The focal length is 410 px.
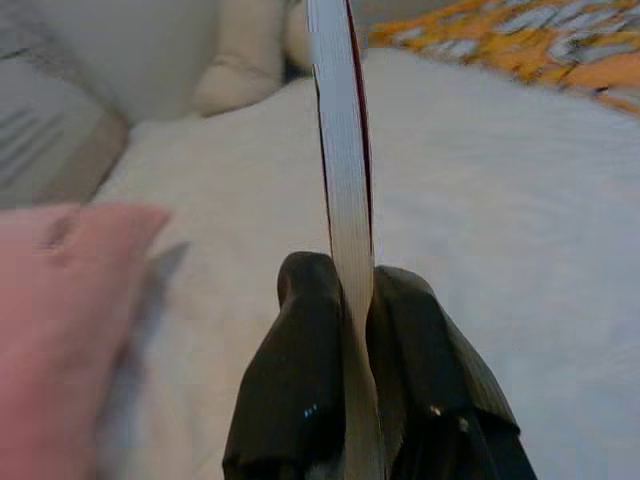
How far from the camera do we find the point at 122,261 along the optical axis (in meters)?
0.368

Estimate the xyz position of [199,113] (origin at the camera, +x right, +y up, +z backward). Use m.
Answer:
(-0.316, 0.319, -1.036)

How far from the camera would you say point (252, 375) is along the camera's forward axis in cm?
6.5

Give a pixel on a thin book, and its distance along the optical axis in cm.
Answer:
(340, 140), 8.3 cm

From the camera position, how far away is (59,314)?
0.936 ft

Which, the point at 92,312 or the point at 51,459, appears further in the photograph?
the point at 92,312

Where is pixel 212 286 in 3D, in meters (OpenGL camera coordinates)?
(-0.117, -0.050, -0.430)

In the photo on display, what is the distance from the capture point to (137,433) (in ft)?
0.989

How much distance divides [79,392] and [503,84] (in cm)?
69.0

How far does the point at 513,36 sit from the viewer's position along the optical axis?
2.673ft

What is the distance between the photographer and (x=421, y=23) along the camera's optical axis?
1113mm

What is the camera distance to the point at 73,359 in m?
0.273

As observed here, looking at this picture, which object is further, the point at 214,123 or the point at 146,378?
the point at 214,123

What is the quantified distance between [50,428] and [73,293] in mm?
101

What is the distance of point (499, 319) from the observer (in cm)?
30.3

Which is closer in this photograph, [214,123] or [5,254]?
[5,254]

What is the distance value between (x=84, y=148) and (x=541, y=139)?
809mm

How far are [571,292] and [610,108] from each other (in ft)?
1.066
